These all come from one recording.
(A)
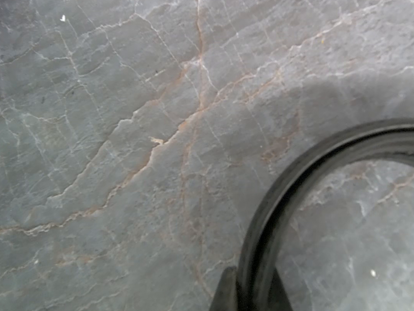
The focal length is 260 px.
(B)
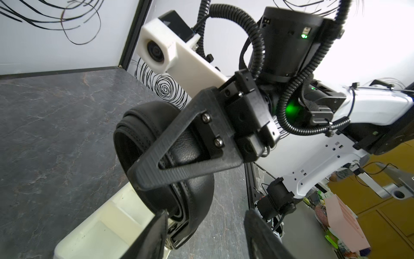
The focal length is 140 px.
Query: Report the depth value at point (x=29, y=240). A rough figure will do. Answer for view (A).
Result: Point (x=29, y=240) sits about 0.14m away.
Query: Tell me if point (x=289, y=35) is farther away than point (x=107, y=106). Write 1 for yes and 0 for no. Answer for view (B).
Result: 0
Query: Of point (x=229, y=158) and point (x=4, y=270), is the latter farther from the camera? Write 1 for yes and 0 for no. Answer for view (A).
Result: 1
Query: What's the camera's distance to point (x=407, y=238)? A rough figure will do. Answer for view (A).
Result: 0.09m or so.
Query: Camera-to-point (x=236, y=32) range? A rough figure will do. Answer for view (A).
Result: Somewhere near 0.12m.
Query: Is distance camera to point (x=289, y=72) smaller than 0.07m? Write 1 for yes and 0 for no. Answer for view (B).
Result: 0
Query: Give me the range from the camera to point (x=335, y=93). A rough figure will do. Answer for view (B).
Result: 0.18m from the camera.
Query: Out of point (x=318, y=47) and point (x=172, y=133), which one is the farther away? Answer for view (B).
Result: The farther one is point (x=318, y=47).
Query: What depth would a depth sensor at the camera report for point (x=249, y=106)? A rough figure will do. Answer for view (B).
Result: 0.11m, roughly.
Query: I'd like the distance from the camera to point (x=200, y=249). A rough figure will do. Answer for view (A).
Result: Point (x=200, y=249) sits about 0.12m away.
